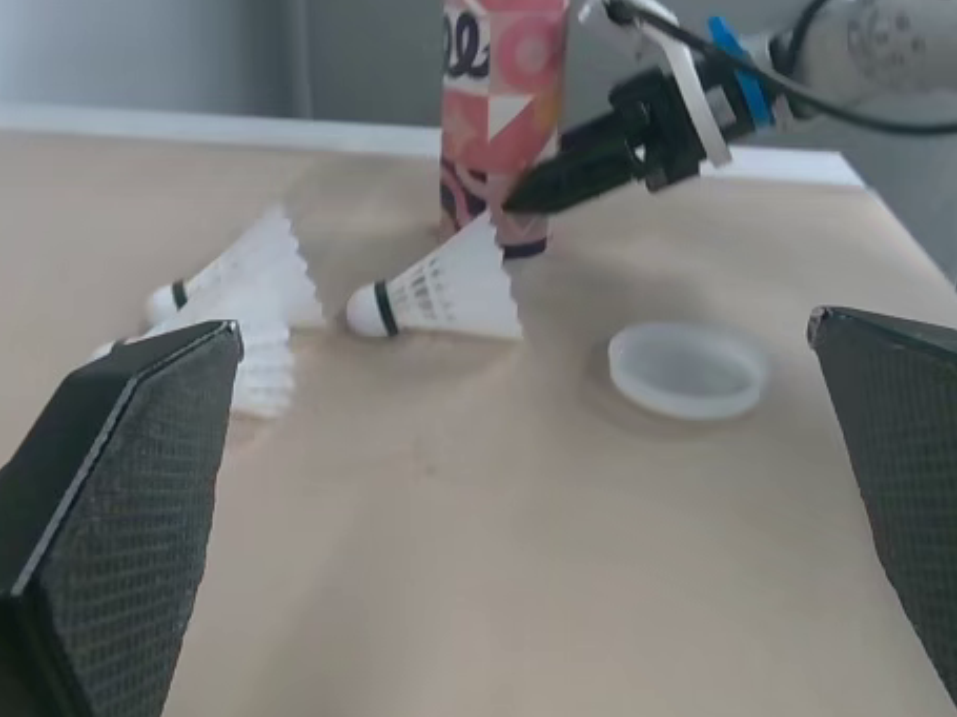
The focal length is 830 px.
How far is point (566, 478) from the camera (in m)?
0.301
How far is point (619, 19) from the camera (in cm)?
42.3
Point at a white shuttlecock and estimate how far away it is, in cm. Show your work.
Pixel: (459, 293)
Endpoints: (346, 318), (506, 275)
Span in the image = √((506 - 346)² + (318 - 275)²) = 166 px
True span ≈ 7.4 cm
Depth = focal length · true span / span in the image = 830 · 7.4 / 166 = 37.0 cm
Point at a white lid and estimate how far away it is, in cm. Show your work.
Pixel: (682, 371)
Endpoints: (611, 372), (766, 372)
Span in the image = 766 - 611 = 155 px
True span ≈ 6.9 cm
Depth = focal length · true span / span in the image = 830 · 6.9 / 155 = 36.9 cm
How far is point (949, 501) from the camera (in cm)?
7.3
